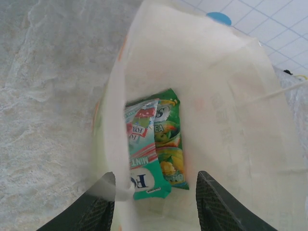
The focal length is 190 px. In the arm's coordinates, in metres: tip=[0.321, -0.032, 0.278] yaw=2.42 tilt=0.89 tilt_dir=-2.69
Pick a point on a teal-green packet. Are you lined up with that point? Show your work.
Teal-green packet: pixel (144, 159)
Where the gripper would land if lowered straight down: (89, 179)
Error right in the picture ~ 0.065 m
Error up in the picture ~ 0.028 m
Picture right, in the arm's axes = (cos(yaw), sin(yaw)) = (cos(2.42), sin(2.42)) = (-0.751, 0.661)
Picture up, in the arm's axes = (-sin(yaw), cos(yaw)) = (-0.661, -0.751)
Move = error right * picture right + error up * picture up = 0.065 * (-0.751, 0.661) + 0.028 * (-0.661, -0.751) = (-0.067, 0.022) m
Target = tip + move = (0.321, -0.032) + (-0.067, 0.022) = (0.254, -0.010) m
Distance to move = sqrt((-0.067)**2 + 0.022**2) = 0.071 m
Lined up (within 0.02 m)? 0.071 >= 0.02, so no
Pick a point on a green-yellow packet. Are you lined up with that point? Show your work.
Green-yellow packet: pixel (170, 145)
Where the gripper would land if lowered straight down: (89, 179)
Error right in the picture ~ 0.109 m
Error up in the picture ~ 0.052 m
Picture right, in the arm's axes = (cos(yaw), sin(yaw)) = (cos(2.42), sin(2.42)) = (-0.751, 0.661)
Picture up, in the arm's axes = (-sin(yaw), cos(yaw)) = (-0.661, -0.751)
Move = error right * picture right + error up * picture up = 0.109 * (-0.751, 0.661) + 0.052 * (-0.661, -0.751) = (-0.116, 0.033) m
Target = tip + move = (0.321, -0.032) + (-0.116, 0.033) = (0.205, 0.001) m
Distance to move = sqrt((-0.116)**2 + 0.033**2) = 0.121 m
Lined up (within 0.02 m)? 0.121 >= 0.02, so no
